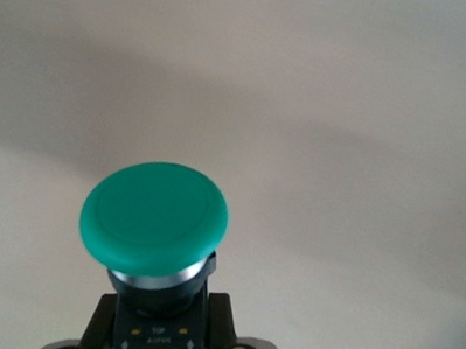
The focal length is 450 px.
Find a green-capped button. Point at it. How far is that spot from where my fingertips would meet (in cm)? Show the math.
Where the fingertips would meet: at (165, 319), depth ≈ 16.4 cm
Green-capped button: at (152, 220), depth ≈ 11.9 cm
Forward = object depth - fingertip depth = 11.9 - 16.4 = -4.5 cm
Right of the fingertips ≈ -0.1 cm
Down from the fingertips ≈ -4.3 cm
Total distance = sqrt(forward^2 + right^2 + down^2) = sqrt((-4.5)^2 + (-0.1)^2 + (-4.3)^2) = 6.2 cm
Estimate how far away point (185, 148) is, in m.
0.226
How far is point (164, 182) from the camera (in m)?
0.130
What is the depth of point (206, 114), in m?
0.213
